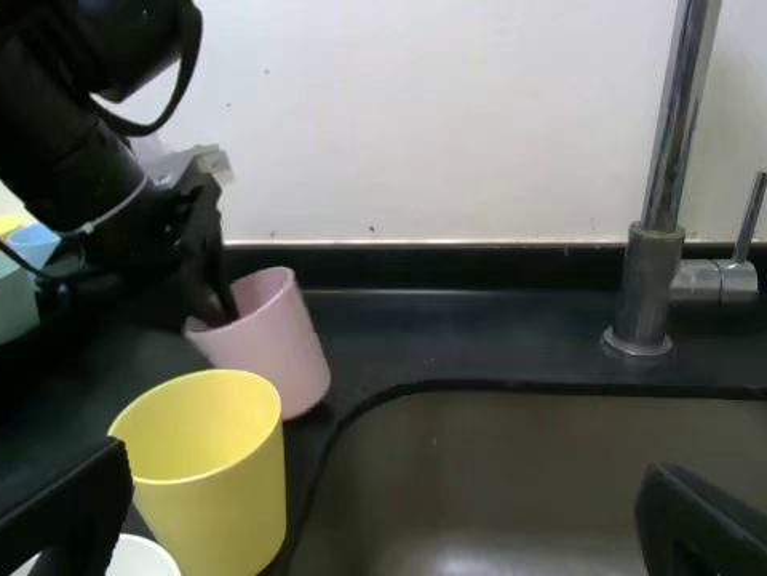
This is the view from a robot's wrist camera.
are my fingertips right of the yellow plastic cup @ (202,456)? Yes.
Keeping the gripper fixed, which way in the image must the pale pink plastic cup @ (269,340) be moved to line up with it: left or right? right
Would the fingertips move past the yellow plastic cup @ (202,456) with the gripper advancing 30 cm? Yes.
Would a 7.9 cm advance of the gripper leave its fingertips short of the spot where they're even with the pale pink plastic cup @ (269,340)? Yes.
